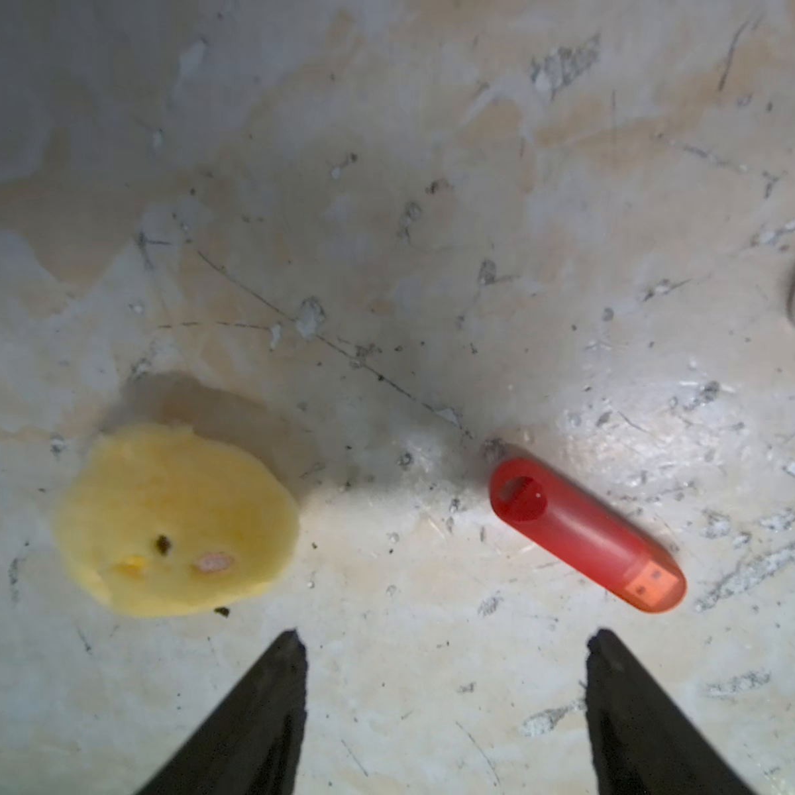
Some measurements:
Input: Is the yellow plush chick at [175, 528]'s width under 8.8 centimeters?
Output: Yes
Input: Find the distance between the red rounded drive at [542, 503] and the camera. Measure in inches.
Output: 4.7
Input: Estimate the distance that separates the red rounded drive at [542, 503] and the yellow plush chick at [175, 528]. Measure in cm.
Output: 8.9
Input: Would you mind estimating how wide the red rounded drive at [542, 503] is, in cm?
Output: 1.8
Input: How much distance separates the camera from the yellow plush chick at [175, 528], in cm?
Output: 10.3
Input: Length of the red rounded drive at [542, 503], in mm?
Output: 65
